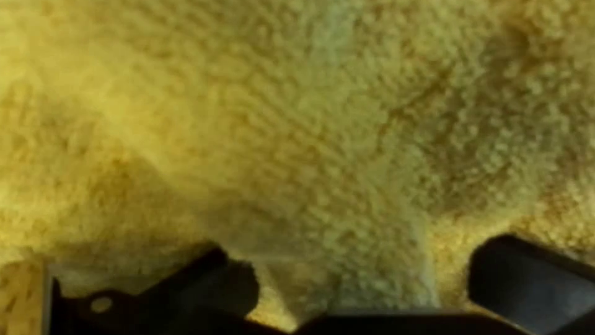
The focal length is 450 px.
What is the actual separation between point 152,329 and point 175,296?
0.01m

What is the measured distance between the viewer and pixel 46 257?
0.370 feet

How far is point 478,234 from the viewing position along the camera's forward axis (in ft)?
0.40

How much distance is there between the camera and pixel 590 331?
0.278 feet

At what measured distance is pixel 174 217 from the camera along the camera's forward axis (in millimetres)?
114

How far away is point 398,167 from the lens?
11.4cm

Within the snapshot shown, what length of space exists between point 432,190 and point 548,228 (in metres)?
0.03

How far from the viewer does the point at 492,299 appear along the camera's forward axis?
125 millimetres

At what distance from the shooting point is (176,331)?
0.08 m

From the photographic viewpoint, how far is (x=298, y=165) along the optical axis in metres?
0.10

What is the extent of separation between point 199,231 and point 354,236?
0.04 m

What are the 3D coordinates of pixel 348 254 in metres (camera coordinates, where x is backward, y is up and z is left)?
(-0.110, -0.021, -0.012)

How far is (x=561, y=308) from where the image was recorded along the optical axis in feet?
0.36

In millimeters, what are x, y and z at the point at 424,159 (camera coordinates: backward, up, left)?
(-115, 2, -31)

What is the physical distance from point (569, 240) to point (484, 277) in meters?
0.02

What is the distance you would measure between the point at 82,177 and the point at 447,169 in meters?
0.09

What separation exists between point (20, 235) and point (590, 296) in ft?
0.44

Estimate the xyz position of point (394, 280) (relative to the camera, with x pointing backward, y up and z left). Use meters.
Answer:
(-0.112, -0.027, -0.023)
